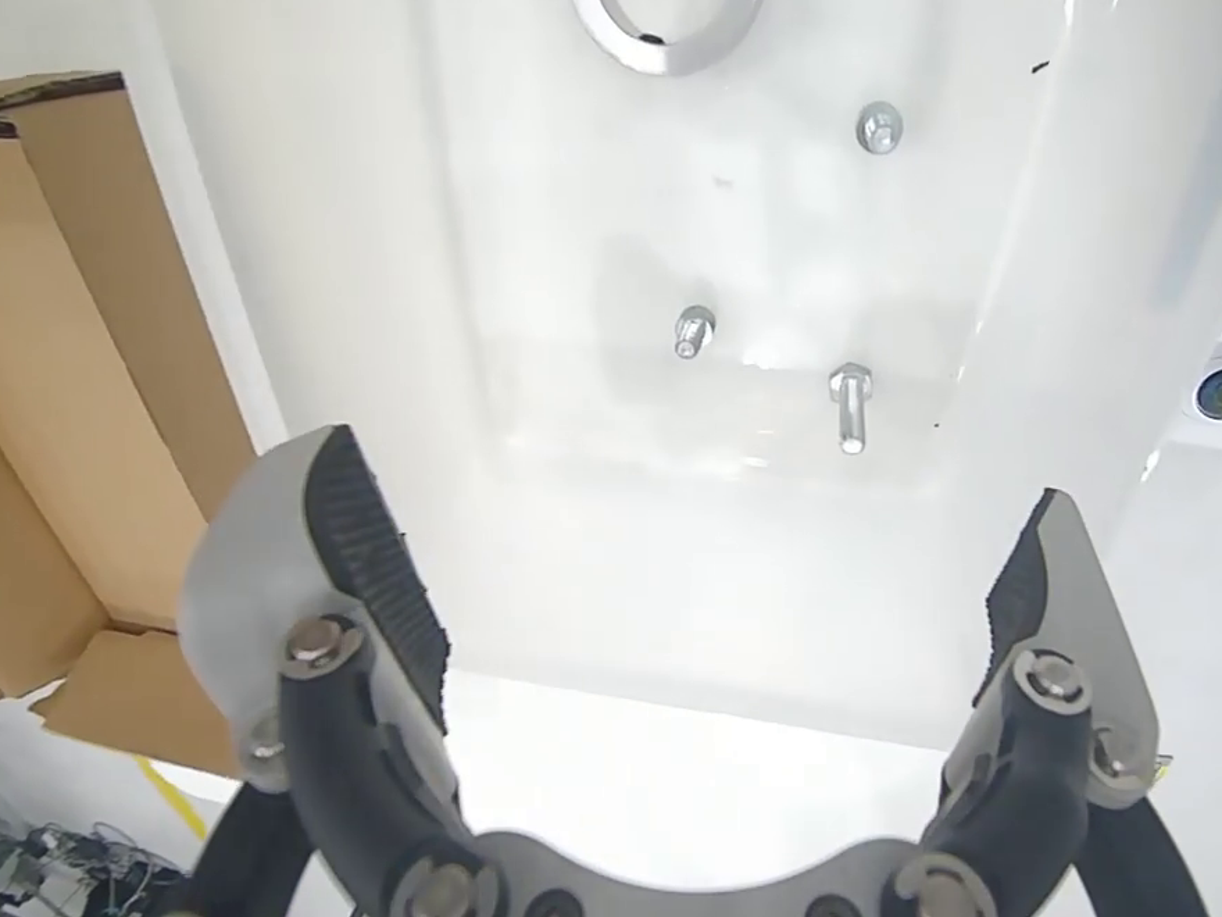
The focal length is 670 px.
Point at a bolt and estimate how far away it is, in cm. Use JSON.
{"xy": [850, 405], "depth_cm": 22.5}
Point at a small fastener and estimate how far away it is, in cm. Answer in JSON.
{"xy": [881, 127], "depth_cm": 17.7}
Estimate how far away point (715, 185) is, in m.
0.200
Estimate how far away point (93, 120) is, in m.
0.174
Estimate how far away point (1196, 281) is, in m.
0.193
